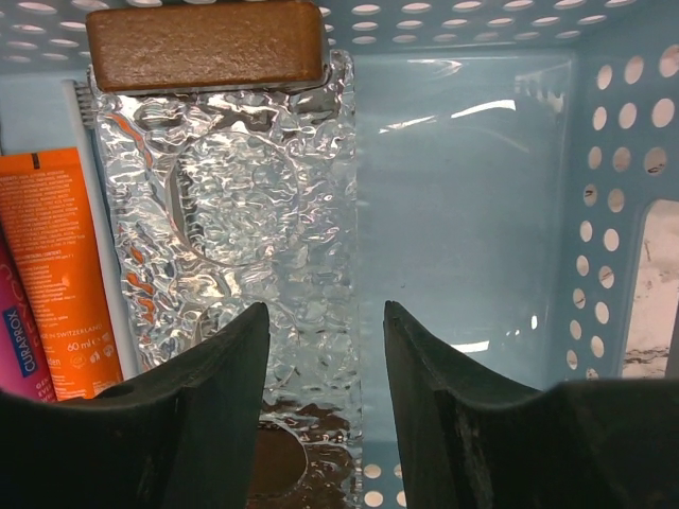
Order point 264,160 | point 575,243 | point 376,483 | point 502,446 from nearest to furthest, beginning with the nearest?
point 502,446, point 264,160, point 575,243, point 376,483

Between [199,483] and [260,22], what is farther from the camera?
[260,22]

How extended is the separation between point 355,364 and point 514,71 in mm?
136

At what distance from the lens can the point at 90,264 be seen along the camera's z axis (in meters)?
0.19

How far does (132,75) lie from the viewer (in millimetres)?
104

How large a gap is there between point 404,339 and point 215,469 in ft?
0.17

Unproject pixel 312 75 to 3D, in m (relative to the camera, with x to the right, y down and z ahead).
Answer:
(-0.008, -0.046, 0.104)

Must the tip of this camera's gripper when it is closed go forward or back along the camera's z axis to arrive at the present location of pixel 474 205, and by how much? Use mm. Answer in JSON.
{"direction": "forward", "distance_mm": 40}

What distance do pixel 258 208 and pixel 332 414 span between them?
0.241 ft

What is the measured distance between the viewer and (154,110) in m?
0.12

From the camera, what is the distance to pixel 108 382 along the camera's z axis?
0.20 meters

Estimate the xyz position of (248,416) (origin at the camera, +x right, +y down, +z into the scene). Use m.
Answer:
(-0.026, 0.043, 0.113)

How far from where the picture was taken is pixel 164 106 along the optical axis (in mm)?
116

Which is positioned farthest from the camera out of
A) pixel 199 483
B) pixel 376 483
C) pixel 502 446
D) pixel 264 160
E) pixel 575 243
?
pixel 376 483

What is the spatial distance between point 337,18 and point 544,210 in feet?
0.40

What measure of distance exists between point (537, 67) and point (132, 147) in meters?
0.16

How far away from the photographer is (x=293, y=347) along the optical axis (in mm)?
132

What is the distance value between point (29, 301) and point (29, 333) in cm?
1.5

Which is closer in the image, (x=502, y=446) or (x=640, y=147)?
(x=502, y=446)

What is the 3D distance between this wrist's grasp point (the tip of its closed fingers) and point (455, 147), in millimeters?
93

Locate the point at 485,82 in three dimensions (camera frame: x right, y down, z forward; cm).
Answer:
(6.0, -7.4, 17.4)

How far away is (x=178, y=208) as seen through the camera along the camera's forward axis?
0.12m

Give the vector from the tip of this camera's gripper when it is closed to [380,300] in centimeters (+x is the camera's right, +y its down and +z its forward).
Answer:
(2.4, 0.2, 5.4)

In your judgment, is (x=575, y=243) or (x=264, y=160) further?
(x=575, y=243)

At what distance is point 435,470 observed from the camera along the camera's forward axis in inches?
2.61

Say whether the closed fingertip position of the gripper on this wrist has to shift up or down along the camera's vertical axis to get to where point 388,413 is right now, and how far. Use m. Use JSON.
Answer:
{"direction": "down", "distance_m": 0.063}

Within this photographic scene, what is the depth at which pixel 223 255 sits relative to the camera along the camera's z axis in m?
0.13
